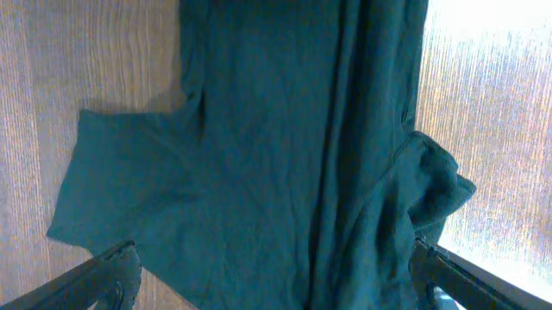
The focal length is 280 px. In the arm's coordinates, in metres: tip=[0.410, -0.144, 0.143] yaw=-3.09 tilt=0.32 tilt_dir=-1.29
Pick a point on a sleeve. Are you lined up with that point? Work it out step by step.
Sleeve: at (112, 189)
Going straight down, the gripper lands at: (289, 170)
Gap right in the picture ≈ -0.160 m
Gap up in the picture ≈ -0.023 m
Picture right, in the arm's axes = (cos(yaw), sin(yaw)) = (cos(-3.09), sin(-3.09)) = (-0.999, -0.052)
Picture up, in the arm's axes = (-sin(yaw), cos(yaw)) = (0.052, -0.999)
Move = gap right * picture right + gap up * picture up = -0.160 * (-0.999, -0.052) + (-0.023) * (0.052, -0.999) = (0.159, 0.031) m
Goal = tip + move = (0.410, -0.144) + (0.159, 0.031) = (0.569, -0.113) m
Distance to move = sqrt(0.159^2 + 0.031^2) = 0.162 m
Lined up (within 0.02 m)? 0.162 >= 0.02, so no
